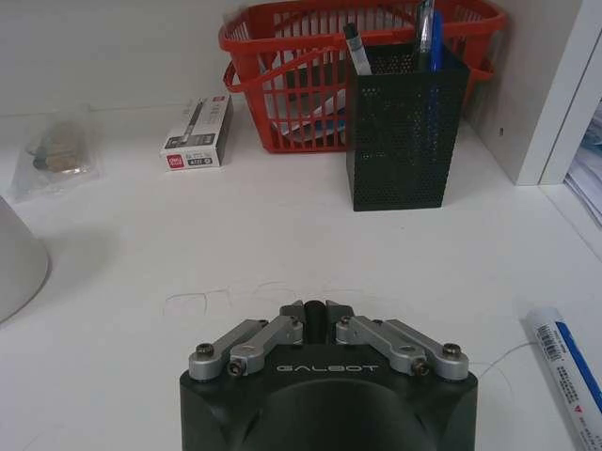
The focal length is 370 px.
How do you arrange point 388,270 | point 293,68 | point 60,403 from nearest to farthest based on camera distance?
point 60,403 < point 388,270 < point 293,68

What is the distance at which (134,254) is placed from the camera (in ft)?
0.94

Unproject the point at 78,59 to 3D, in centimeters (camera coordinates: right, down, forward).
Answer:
(-29.1, -22.6, 48.8)

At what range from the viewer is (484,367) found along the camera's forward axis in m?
0.19

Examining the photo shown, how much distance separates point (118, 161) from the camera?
0.41m

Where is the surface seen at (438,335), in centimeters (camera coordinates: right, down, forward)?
(8.2, 6.2, 21.0)

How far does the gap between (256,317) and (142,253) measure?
11.5 centimetres

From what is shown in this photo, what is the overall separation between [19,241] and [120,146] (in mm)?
217

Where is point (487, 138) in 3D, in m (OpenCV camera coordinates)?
(0.189, -0.089, 0.360)

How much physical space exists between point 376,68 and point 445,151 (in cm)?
8.7

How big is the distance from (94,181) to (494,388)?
38.4 centimetres

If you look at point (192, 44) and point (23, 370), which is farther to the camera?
point (192, 44)

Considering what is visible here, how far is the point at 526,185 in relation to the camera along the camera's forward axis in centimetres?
31.1

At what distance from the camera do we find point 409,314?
0.731ft

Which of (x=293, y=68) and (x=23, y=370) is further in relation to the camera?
(x=293, y=68)

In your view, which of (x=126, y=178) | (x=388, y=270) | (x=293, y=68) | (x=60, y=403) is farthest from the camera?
(x=126, y=178)

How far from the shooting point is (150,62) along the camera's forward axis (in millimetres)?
487

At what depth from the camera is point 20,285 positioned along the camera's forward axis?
0.812ft

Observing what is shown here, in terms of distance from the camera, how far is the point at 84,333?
23.2 cm

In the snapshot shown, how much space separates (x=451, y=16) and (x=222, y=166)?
30.1cm

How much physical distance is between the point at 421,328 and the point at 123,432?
0.17m

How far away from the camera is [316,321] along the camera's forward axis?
0.20 meters
